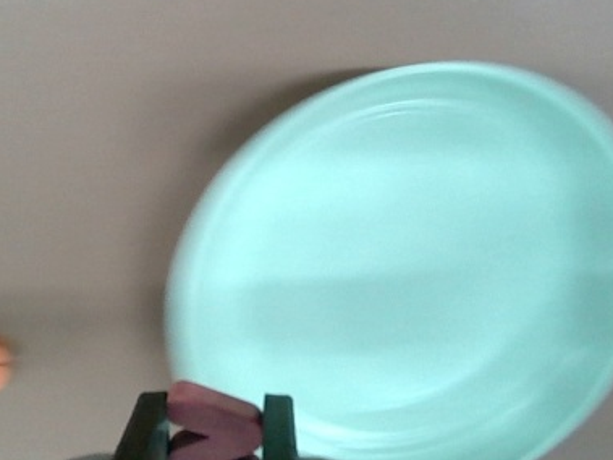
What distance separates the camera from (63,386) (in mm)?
268

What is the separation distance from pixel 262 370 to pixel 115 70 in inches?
5.52

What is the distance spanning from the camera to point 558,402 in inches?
11.72

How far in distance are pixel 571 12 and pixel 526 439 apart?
18.9cm

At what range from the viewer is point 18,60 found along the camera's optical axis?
0.716 feet

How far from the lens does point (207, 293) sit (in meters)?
0.250

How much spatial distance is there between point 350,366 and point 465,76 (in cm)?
13.6

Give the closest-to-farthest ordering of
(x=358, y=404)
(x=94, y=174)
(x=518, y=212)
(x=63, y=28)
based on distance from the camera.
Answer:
1. (x=63, y=28)
2. (x=94, y=174)
3. (x=518, y=212)
4. (x=358, y=404)

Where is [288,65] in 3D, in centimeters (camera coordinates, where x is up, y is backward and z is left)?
(6.3, -23.9, 0.7)

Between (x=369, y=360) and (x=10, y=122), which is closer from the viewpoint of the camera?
(x=10, y=122)

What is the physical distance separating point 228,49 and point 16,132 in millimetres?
86

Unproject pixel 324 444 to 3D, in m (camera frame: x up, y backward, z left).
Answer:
(-0.099, -0.294, -0.008)

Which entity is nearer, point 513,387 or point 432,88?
point 432,88

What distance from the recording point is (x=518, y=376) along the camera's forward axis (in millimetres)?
303

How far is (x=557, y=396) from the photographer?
0.298 meters

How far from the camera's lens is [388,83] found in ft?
0.750

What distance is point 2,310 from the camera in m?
0.250

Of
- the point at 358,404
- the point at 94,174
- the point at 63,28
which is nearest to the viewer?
the point at 63,28

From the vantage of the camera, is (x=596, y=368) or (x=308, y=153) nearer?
(x=308, y=153)

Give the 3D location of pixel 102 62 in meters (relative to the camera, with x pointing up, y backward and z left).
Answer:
(0.062, -0.225, 0.076)

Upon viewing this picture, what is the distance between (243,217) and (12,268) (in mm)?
96

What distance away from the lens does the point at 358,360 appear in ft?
0.944

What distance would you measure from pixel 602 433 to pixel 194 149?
25.7 centimetres
